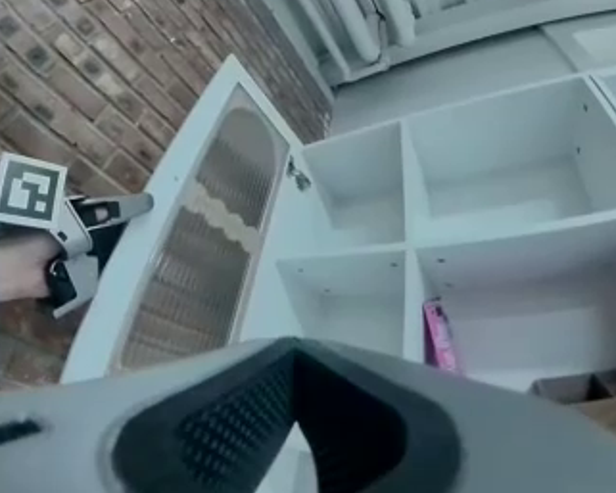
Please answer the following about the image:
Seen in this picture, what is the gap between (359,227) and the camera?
2.633ft

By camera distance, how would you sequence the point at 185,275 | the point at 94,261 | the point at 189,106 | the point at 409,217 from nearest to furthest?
the point at 94,261 < the point at 185,275 < the point at 409,217 < the point at 189,106

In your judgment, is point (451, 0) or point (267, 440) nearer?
point (267, 440)

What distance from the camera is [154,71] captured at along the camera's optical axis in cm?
50.1

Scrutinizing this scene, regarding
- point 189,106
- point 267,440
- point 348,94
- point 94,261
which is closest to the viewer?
point 267,440

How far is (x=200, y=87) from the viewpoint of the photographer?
0.610 metres

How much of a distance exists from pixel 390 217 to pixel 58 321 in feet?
2.443

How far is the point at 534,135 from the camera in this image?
53.0 cm

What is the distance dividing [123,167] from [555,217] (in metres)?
0.902

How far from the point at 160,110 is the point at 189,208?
0.929ft

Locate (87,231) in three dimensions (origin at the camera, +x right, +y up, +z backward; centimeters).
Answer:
(-22.4, 0.9, -25.5)

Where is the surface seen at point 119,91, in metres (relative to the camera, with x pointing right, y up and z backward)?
(-0.358, 0.282, -0.440)

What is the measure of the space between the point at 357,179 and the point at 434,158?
8.39 inches

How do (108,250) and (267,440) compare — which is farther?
(108,250)

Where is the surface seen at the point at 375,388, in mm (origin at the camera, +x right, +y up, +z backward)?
(19, -40, -78)

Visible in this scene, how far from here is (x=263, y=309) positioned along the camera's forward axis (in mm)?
540

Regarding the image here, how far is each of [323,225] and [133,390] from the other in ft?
2.412

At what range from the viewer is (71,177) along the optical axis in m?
0.380

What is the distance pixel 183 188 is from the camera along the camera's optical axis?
1.308 ft

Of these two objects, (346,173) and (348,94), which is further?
(348,94)

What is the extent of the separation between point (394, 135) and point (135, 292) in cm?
59.5

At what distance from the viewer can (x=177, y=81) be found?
0.553m

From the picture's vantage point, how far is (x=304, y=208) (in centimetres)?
71.1
